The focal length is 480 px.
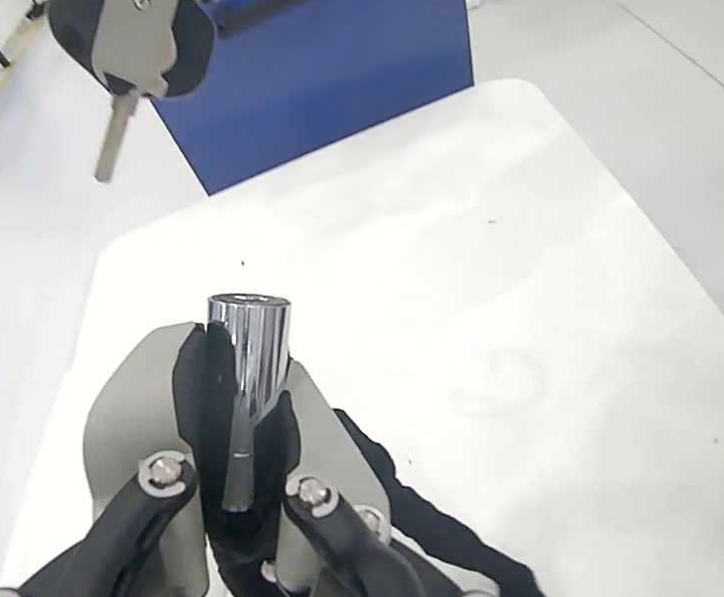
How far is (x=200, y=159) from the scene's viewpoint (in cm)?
71.4

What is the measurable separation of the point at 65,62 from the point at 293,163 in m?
3.99

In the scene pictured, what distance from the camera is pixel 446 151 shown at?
58.5 cm

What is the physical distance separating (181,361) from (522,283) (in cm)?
38.7

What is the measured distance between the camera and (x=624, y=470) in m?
0.33

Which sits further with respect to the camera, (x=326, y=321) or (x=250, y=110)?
(x=250, y=110)

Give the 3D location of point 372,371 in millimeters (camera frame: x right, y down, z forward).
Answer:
(9, 63, 420)

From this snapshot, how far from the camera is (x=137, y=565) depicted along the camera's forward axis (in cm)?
6.1

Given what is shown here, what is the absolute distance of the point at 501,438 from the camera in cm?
35.6

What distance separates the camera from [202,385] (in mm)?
102

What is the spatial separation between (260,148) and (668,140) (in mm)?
1148

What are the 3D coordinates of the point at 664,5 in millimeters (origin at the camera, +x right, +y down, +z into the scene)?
(932, -906, 1777)

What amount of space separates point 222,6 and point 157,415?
62.5cm

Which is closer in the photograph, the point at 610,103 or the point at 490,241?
the point at 490,241

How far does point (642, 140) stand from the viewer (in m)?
1.43

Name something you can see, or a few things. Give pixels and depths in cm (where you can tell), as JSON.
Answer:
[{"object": "table", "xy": [630, 359], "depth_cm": 37.6}, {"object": "key", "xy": [114, 135]}, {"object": "lock", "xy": [248, 329], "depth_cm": 10.3}]

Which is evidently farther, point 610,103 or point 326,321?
point 610,103

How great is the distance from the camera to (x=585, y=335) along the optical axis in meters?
0.40
